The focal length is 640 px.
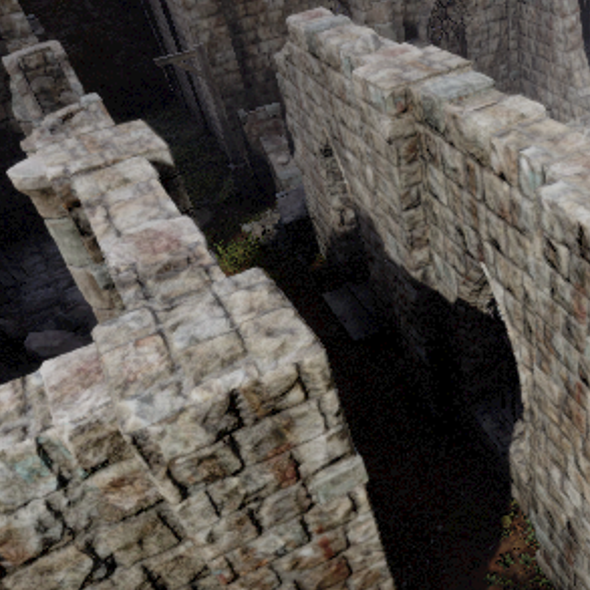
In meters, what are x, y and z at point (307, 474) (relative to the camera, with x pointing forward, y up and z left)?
(4.57, -1.30, -0.09)

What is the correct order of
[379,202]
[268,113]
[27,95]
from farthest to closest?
[268,113]
[27,95]
[379,202]

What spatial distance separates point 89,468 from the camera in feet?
14.2

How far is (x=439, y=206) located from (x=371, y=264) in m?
5.09

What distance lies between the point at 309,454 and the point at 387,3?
20984mm

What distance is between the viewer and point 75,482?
4.37m

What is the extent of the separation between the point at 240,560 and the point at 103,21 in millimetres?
37128

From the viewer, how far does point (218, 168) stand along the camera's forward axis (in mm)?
27563

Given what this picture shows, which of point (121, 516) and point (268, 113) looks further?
point (268, 113)

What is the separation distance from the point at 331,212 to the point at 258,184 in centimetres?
925

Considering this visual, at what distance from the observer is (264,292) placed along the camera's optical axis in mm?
4875

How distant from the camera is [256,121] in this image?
2346 centimetres

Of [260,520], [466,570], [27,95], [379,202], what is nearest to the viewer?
[260,520]

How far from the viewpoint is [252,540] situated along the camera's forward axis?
4.64 metres

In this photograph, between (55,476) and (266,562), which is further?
(266,562)

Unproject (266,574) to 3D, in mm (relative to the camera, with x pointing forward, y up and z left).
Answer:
(4858, -2189, 233)

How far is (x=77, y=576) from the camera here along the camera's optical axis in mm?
4685

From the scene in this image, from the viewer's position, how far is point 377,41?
11.0m

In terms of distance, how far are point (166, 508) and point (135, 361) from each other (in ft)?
3.64

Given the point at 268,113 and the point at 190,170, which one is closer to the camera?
the point at 268,113

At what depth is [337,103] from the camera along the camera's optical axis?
12.8m

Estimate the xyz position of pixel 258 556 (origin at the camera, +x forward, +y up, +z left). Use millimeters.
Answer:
(4738, -1983, 282)

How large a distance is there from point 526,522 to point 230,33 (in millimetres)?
21358
